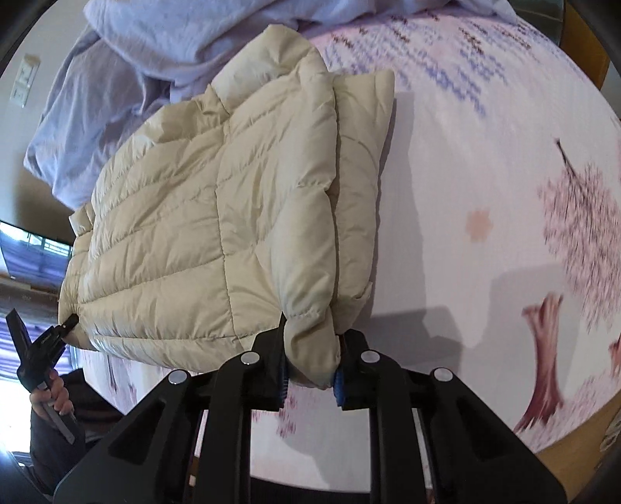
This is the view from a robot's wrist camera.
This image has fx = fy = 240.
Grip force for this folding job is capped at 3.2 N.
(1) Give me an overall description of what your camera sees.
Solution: Black gripper jaws at the bottom of the view are holding the edge of a cream, quilted puffy garment that lies on a pale pink bedspread printed with trees. Bunched lavender-grey fabric lies behind it. At the left edge, a hand holds another black gripper whose tip is at the garment's far end.
(2) What distance separates the cream puffer jacket at (x=217, y=217) from the camera, in centimetres? Round it. Don't use digits.
Solution: Fifteen centimetres
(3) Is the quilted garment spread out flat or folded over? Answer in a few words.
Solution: Folded over
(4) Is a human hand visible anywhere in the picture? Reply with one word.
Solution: Yes
(5) Answer this for the image: the spot at (x=125, y=379) closer to the camera than the floral bedspread at (x=485, y=173)?
Solution: No
(6) which is deeper the spot at (x=462, y=294) or the spot at (x=164, y=275)
Solution: The spot at (x=164, y=275)
(7) How far is the spot at (x=164, y=275) located from the floral bedspread at (x=485, y=173), in centimetres? Round it. Don't use digits.
Solution: Twenty-three centimetres
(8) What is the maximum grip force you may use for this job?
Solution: The maximum grip force is 3.2 N.
